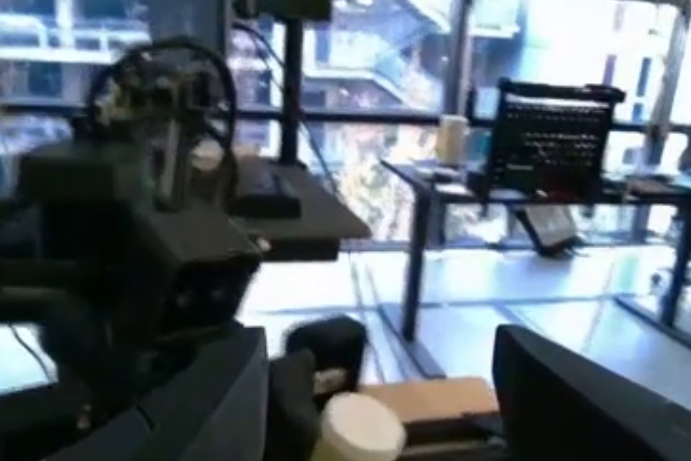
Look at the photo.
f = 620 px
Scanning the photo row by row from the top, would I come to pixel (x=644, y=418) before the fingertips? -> no
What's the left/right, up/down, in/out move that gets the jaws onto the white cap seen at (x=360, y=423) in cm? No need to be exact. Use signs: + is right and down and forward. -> (0, 8, 9)
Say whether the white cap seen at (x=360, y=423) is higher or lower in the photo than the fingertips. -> lower
